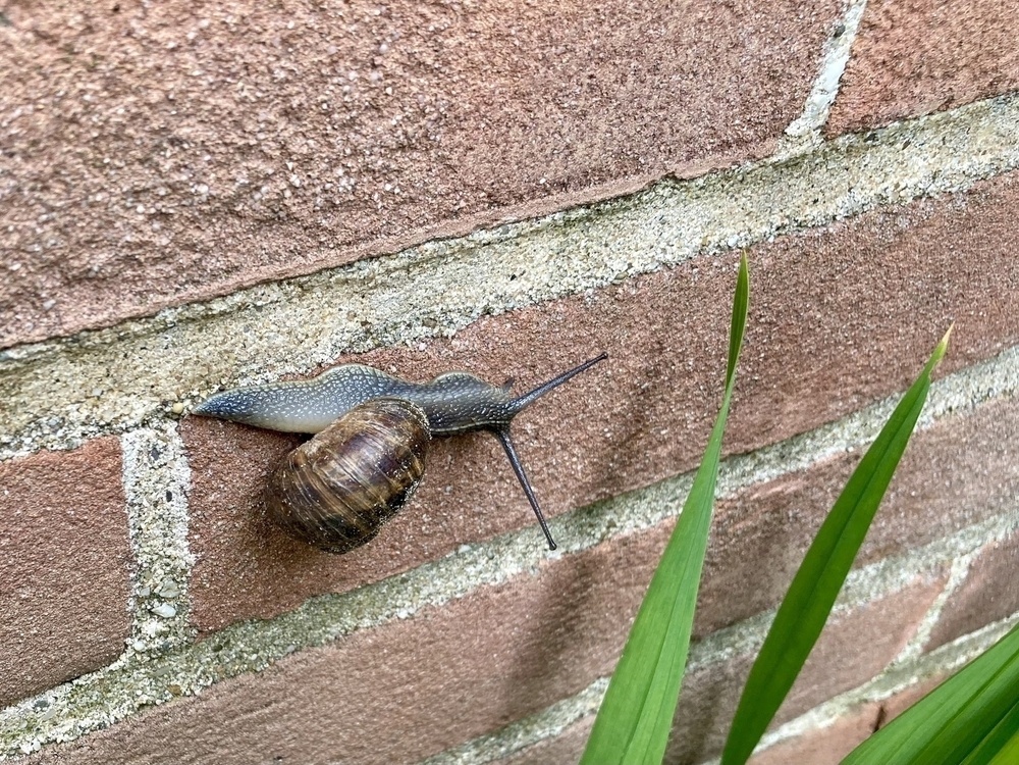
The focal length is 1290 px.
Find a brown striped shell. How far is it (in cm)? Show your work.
Location: (351, 474)
Edges: (285, 529), (424, 413)
Apparent span = sqrt((424 - 285)**2 + (529 - 413)**2) = 181 px
True span ~ 3.5 cm
Depth = focal length * true span / apparent span = 1290 * 3.5 / 181 = 24.9 cm
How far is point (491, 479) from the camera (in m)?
0.284
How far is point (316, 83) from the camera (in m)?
0.221
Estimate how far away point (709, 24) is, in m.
0.247
